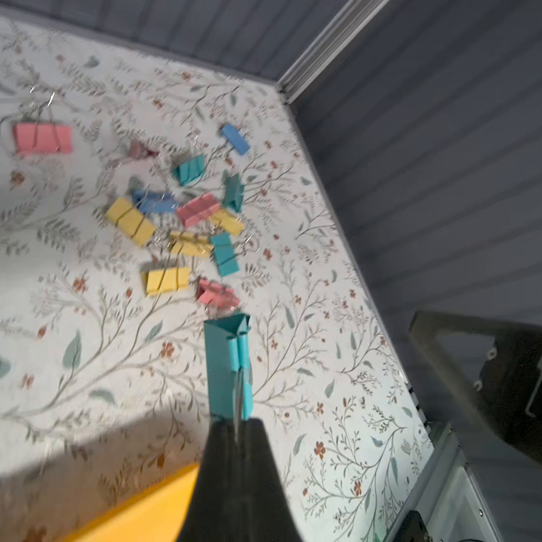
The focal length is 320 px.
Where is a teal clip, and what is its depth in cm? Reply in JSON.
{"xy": [189, 172], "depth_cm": 43.0}
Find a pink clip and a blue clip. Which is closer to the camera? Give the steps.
Pink clip: at (202, 206), depth ≈ 40.6 cm
Blue clip: at (218, 350), depth ≈ 9.7 cm
Compare the depths: 9.7 < 40.6
Closer to the camera: blue clip
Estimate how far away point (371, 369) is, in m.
0.53
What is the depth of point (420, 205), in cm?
59.2
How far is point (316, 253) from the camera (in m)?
0.55
